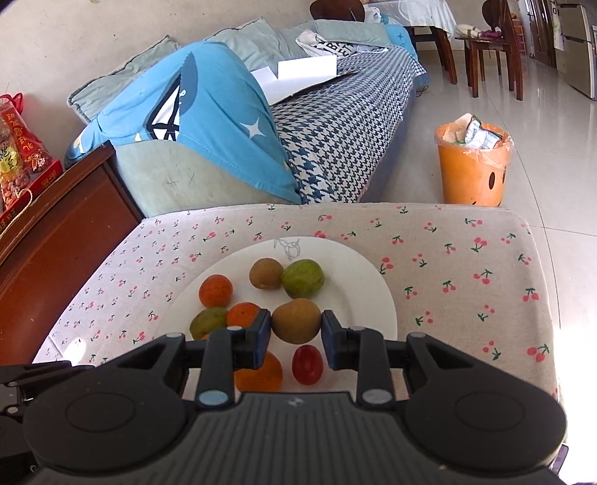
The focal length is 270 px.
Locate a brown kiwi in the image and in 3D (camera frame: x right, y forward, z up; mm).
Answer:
(296,321), at (1, 130, -33)

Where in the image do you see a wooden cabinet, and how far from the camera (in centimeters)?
[56,246], 33.4 centimeters

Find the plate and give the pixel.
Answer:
(365, 283)

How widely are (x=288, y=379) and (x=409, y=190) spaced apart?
0.81m

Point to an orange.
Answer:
(261, 374)

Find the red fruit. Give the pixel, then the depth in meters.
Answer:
(306,363), 0.161 meters

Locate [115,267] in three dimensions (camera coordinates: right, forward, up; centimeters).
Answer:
(-28.6, 37.7, -2.6)

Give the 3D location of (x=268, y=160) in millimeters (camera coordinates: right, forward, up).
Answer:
(-30, 312, 105)

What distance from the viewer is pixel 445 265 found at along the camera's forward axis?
20.0 centimetres

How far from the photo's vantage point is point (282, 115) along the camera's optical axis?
1.531ft

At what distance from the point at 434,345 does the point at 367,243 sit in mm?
178

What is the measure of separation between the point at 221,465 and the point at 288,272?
0.18m

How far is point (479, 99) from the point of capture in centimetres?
130.9

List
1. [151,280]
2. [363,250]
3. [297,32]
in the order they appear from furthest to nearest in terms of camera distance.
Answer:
[297,32] → [151,280] → [363,250]

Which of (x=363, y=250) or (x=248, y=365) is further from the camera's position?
(x=363, y=250)

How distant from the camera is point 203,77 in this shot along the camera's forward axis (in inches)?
9.64

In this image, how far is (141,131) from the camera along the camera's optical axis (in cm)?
32.7

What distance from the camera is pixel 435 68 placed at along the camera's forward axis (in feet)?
6.73

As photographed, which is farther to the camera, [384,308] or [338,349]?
[384,308]

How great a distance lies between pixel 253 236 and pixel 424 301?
0.20 meters

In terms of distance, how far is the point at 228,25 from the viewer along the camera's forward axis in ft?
3.19

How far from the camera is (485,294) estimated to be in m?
0.17
